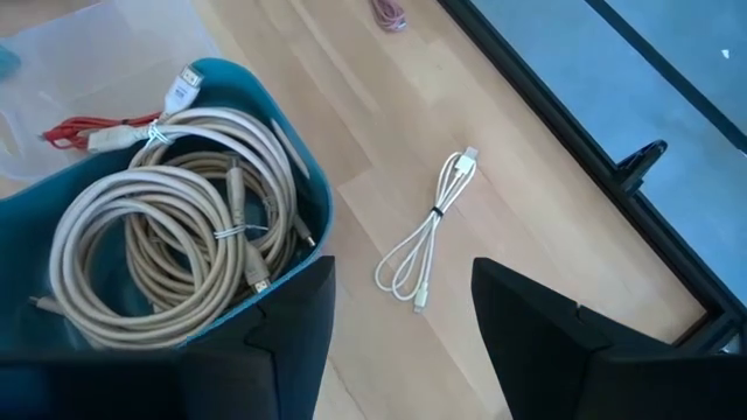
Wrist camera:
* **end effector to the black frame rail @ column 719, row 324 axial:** 20.4 centimetres.
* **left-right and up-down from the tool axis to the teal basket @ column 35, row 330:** 30.9 centimetres left, then 16.3 centimetres down.
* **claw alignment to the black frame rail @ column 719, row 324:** 32.4 centimetres right, then 17.6 centimetres down.
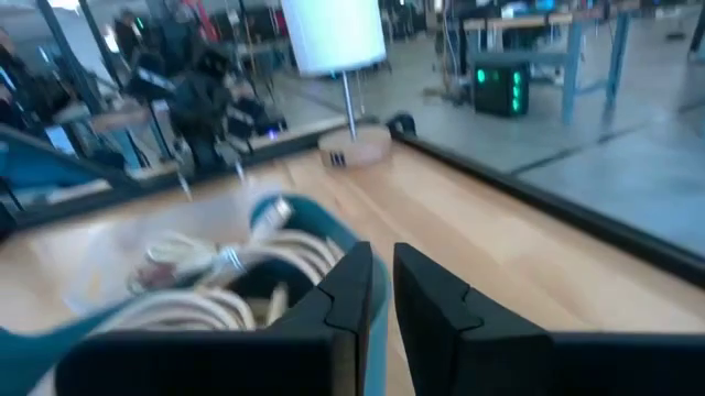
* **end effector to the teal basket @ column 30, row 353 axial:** 12.2 centimetres.
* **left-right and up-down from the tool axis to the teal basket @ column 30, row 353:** 26.3 centimetres left, then 15.9 centimetres down.
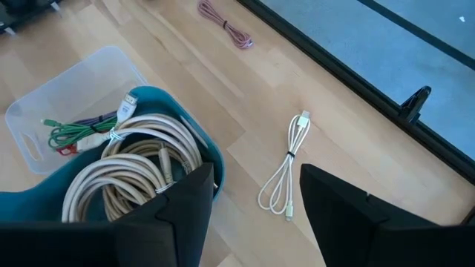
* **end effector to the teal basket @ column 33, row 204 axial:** 17.1 centimetres.
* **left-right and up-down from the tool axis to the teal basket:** 28.4 centimetres left, then 14.8 centimetres down.
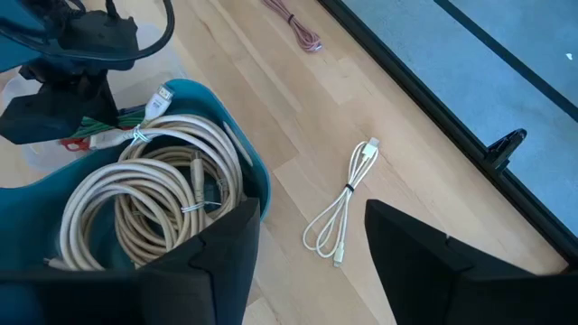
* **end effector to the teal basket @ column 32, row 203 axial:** 18.6 centimetres.
